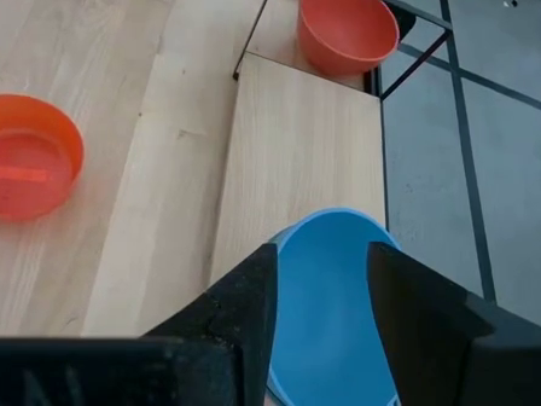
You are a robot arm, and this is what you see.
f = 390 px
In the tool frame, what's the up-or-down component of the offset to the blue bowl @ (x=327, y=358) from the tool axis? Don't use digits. nineteen centimetres down
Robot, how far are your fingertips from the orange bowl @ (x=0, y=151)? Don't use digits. thirty-nine centimetres
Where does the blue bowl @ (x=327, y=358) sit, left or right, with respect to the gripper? right
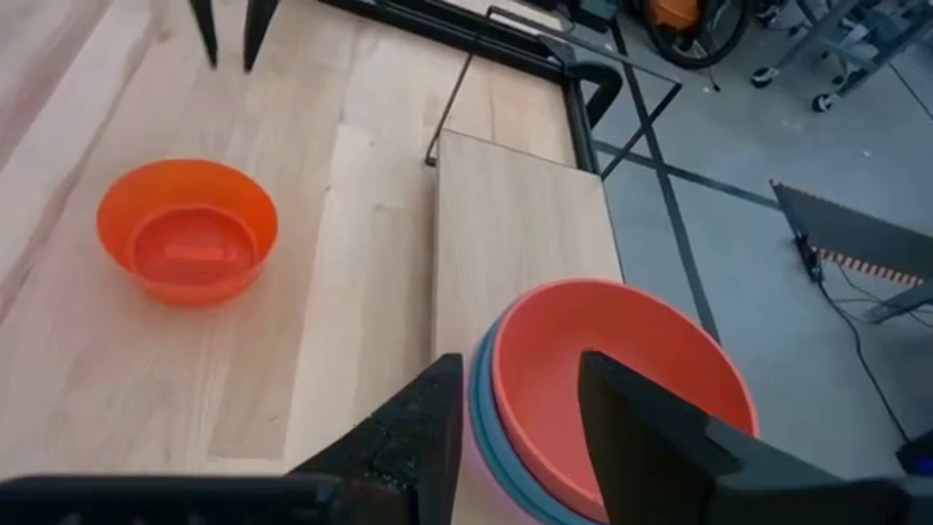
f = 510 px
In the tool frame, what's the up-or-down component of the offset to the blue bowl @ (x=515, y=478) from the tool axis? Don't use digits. twelve centimetres down
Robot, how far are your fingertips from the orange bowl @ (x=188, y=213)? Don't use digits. forty centimetres
